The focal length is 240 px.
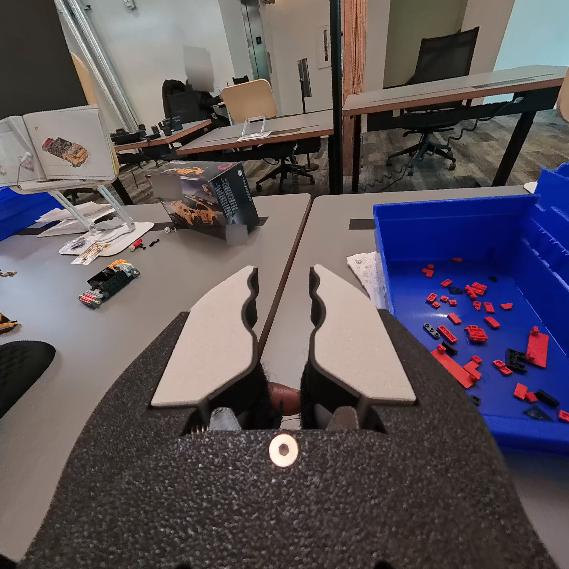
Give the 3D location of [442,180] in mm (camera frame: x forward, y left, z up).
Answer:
(2228, -1476, 975)

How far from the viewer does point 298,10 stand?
14.662ft

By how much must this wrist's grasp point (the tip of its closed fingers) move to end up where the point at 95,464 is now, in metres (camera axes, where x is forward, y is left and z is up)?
(-0.093, 0.040, -0.048)

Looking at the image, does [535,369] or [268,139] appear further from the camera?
[268,139]

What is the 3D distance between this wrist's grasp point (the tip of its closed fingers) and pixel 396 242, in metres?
0.32

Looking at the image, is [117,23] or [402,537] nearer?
[402,537]

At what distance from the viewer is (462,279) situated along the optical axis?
36.7 centimetres

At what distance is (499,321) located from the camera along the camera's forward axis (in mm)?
306

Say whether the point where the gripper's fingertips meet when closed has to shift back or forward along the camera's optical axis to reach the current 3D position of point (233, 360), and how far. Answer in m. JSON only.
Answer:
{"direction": "back", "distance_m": 0.071}

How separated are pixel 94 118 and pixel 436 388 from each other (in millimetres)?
697

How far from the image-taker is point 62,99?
481mm

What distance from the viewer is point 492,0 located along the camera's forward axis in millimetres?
3259

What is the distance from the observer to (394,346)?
7.8 cm

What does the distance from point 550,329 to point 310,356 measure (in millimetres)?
375

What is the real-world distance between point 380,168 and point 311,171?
31.83 inches

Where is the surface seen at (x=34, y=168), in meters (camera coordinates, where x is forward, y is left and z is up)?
(0.532, 0.558, 0.259)

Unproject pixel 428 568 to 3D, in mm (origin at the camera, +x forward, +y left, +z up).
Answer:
(36, -22, -43)

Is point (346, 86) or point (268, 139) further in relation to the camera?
point (346, 86)

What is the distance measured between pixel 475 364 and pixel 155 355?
328mm

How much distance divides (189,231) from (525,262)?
26.28 inches

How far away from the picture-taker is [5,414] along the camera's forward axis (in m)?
0.31

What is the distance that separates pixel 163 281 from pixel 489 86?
185.3 cm

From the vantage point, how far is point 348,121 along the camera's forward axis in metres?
2.30

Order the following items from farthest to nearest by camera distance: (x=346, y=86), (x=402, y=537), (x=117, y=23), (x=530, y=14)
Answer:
(x=117, y=23) → (x=530, y=14) → (x=346, y=86) → (x=402, y=537)

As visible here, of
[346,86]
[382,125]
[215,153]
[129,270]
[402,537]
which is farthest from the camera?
[346,86]

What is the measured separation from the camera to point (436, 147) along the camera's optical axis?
2415 millimetres

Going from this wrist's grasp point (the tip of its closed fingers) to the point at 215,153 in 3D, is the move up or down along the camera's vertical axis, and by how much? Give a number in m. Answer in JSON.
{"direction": "up", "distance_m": 1.003}
